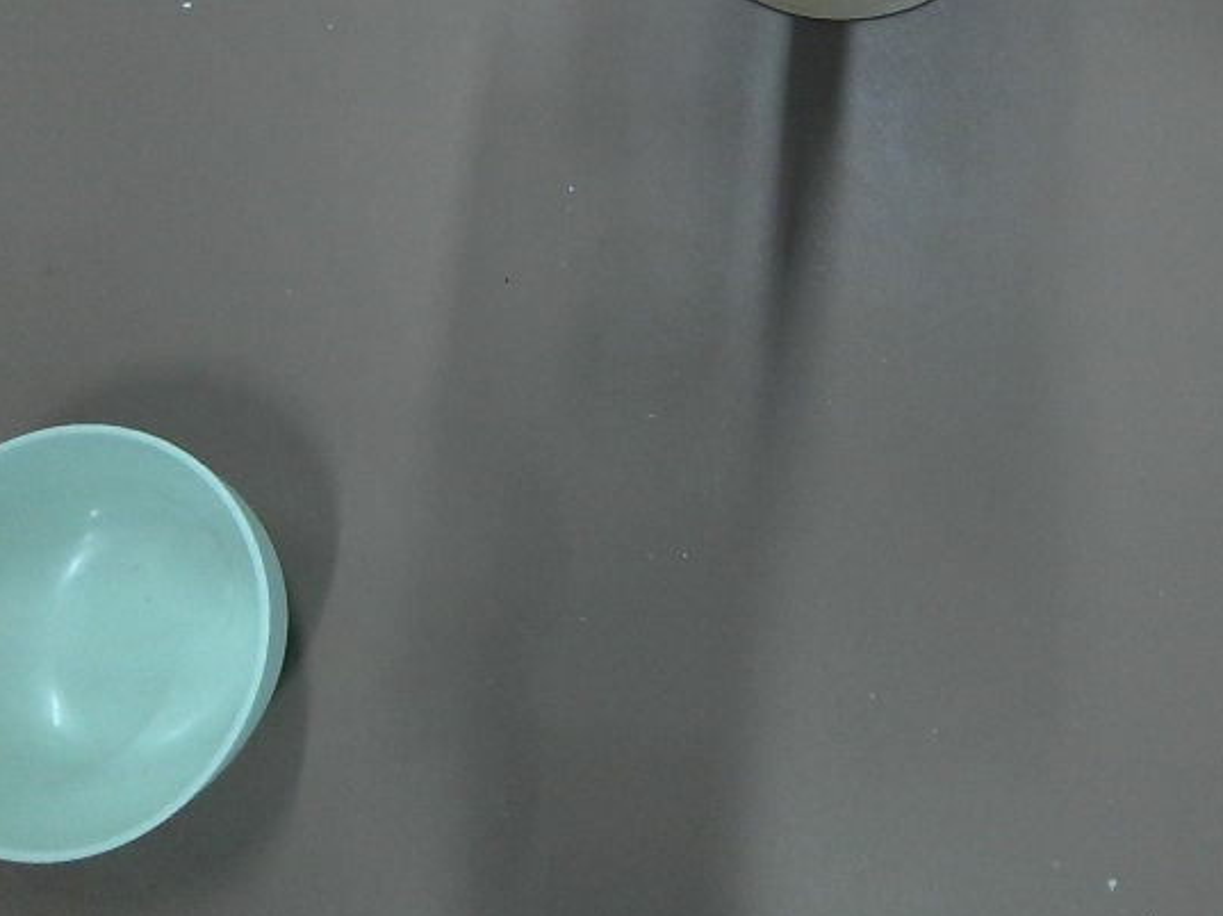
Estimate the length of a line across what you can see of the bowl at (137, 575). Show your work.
Physical span ≈ 12.4 cm
Edge pixels: (140, 434), (140, 835)
Span in pixels = 835 − 434 = 401 px
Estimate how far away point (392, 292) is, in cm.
40.8
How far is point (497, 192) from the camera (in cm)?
41.4
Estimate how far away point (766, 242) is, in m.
0.406
